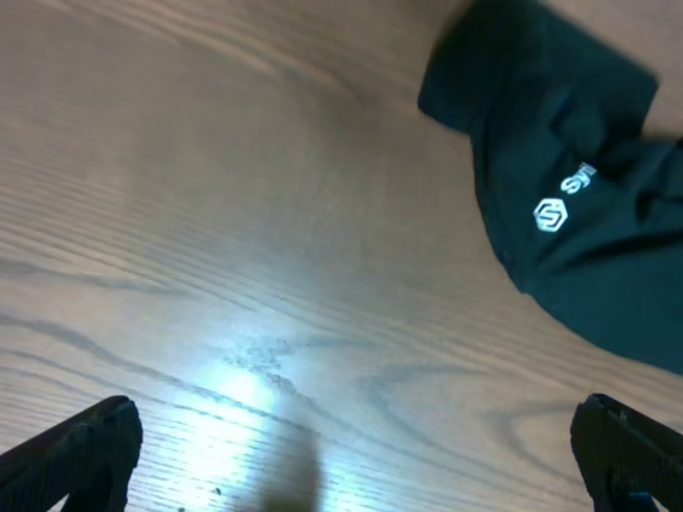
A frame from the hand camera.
Operator: Is the gripper's horizontal pixel coordinate smaller or larger than the logo at column 549, row 214's, when x is measured from the right edge of the camera image?
Robot: larger
Operator: Suppose a sheet of paper hides the photo's left half. Would most of the black fabric at column 666, row 270 be hidden?
Robot: no
